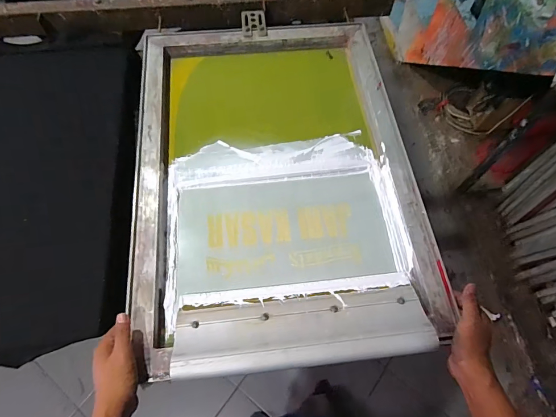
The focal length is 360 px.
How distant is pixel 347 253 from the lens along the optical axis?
1.914 ft

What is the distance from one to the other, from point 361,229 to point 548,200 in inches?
41.48

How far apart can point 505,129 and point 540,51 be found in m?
0.433

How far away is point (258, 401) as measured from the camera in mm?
1280

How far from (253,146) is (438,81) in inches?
60.35

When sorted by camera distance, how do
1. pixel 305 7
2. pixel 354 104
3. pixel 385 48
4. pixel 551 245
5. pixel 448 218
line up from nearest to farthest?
1. pixel 354 104
2. pixel 305 7
3. pixel 551 245
4. pixel 448 218
5. pixel 385 48

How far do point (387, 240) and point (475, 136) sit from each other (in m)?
1.324

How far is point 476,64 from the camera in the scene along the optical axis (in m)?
1.354

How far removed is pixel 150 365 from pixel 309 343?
0.709ft

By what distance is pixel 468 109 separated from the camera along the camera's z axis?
5.475ft

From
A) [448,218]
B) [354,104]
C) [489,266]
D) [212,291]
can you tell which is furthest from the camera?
[448,218]

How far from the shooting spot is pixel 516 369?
128.7 cm

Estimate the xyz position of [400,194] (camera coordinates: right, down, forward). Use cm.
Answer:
(21.0, -2.5, 60.8)

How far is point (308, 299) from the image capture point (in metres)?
0.526

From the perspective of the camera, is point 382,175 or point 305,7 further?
point 305,7

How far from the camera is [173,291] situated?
1.799 ft

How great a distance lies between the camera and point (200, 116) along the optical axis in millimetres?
710

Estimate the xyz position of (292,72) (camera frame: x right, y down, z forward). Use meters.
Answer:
(0.031, -0.293, 0.767)

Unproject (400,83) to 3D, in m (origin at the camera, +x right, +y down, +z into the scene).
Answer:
(0.676, -0.692, 1.962)

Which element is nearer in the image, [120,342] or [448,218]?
[120,342]

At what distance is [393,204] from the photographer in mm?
619

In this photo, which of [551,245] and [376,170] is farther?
[551,245]

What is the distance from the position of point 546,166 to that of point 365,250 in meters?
1.063
